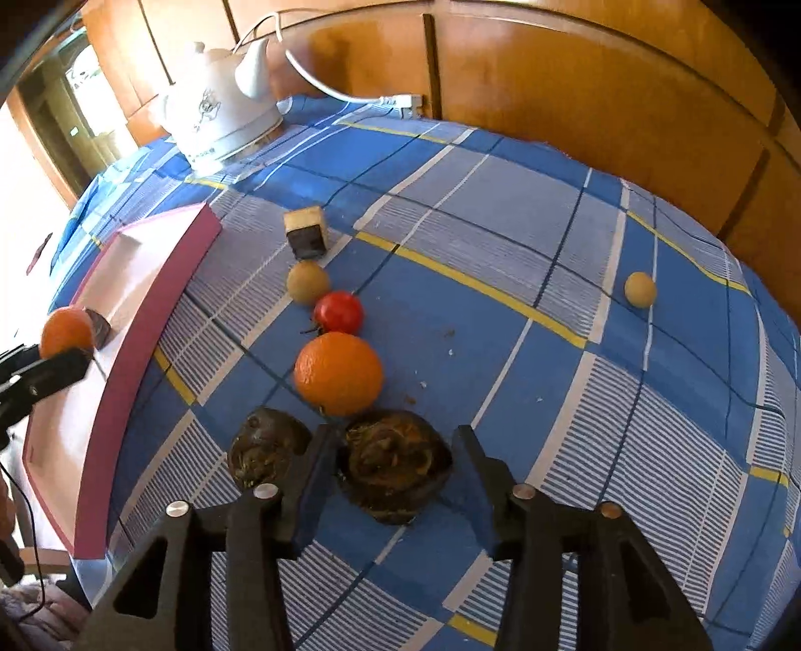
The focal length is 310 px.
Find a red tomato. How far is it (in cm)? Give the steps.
Position in the image: (338, 313)
Opposite edges: (314, 309), (363, 314)
Span in the image = √((363 − 314)² + (314 − 309)²) = 49 px
True span ≈ 2.6 cm
Depth = focal length × true span / span in the image = 310 × 2.6 / 49 = 16.4 cm
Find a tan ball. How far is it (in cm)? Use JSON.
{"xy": [641, 290], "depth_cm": 14.7}
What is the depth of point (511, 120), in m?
0.263
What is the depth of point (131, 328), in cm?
15.1
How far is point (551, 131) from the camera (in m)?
0.244
